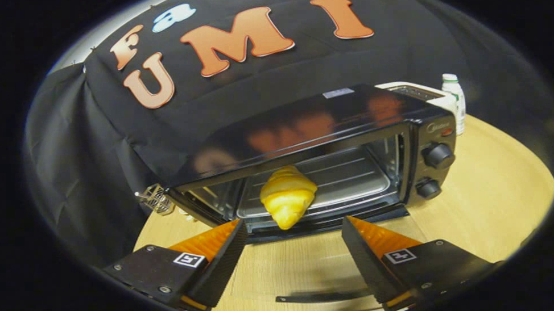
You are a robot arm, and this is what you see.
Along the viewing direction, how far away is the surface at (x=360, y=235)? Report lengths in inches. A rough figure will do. About 4 inches.
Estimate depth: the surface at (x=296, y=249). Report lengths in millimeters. About 212 millimeters.
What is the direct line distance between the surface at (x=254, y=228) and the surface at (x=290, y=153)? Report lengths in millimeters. About 174 millimeters.
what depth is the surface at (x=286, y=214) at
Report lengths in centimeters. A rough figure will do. About 21 centimeters.
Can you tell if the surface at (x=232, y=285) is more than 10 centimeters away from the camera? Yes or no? Yes.
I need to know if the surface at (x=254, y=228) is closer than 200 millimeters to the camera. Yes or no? No.
